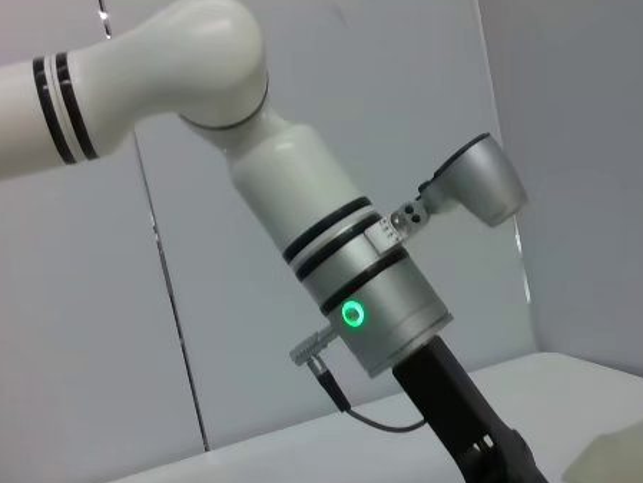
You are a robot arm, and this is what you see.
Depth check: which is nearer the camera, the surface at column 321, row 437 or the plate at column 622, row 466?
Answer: the plate at column 622, row 466
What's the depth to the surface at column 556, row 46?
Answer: 86.4 centimetres
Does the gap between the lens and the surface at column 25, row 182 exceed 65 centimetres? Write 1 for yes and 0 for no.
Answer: 1
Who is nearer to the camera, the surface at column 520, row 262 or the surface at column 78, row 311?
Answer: the surface at column 78, row 311
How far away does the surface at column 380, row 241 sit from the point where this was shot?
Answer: 45.6 centimetres
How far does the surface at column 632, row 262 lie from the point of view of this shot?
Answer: 82.7 centimetres
